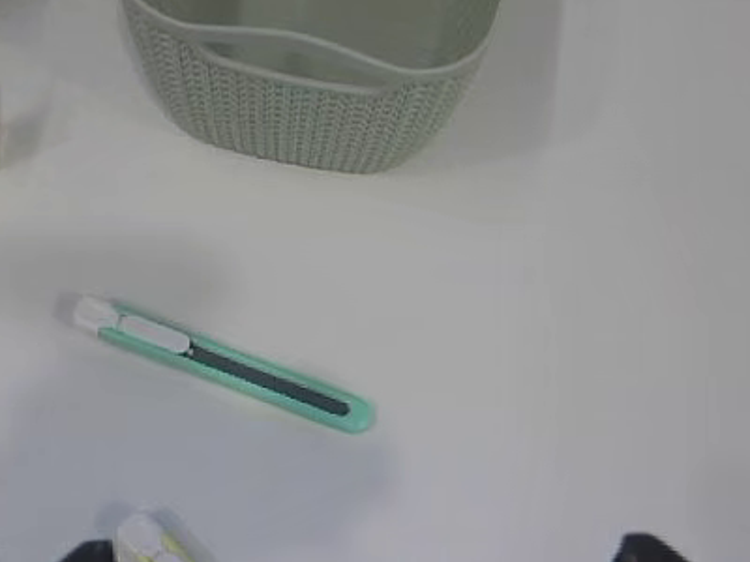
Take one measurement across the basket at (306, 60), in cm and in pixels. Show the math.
Actual size ≈ 13.5 cm
Edge pixels: (143, 64), (477, 64)
Size in pixels = 477 - 143 = 334 px
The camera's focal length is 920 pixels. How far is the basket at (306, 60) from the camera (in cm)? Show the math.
Depth = focal length × actual size / size in pixels = 920 × 13.5 / 334 = 37.2 cm
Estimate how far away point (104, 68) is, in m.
0.433
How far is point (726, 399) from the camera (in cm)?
41.4
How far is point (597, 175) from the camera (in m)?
0.449
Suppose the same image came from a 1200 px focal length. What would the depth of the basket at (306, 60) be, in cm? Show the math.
Depth = focal length × actual size / size in pixels = 1200 × 13.5 / 334 = 48.5 cm
